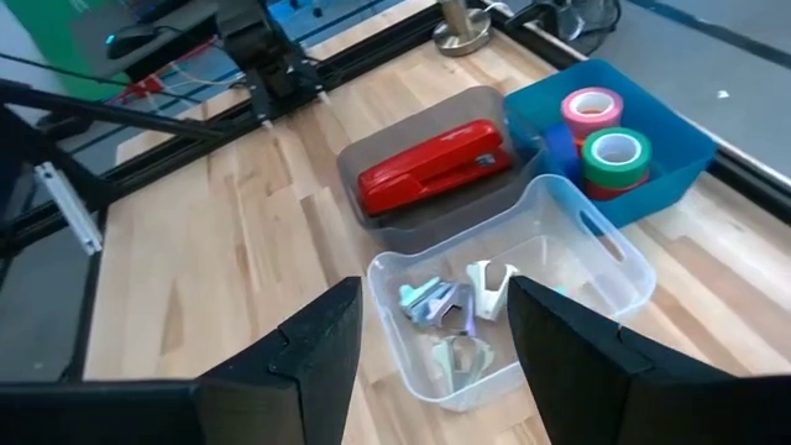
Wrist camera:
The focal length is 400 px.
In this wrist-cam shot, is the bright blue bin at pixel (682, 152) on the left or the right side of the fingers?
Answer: right
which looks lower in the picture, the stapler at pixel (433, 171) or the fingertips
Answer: the fingertips
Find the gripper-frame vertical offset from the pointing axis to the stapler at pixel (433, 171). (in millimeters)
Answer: down: 47 mm
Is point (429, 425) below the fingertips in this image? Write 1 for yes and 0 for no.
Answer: 1
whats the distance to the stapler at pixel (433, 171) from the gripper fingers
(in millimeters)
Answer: 342 mm
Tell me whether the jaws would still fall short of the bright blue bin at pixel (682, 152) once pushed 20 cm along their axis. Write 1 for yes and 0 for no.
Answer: 1
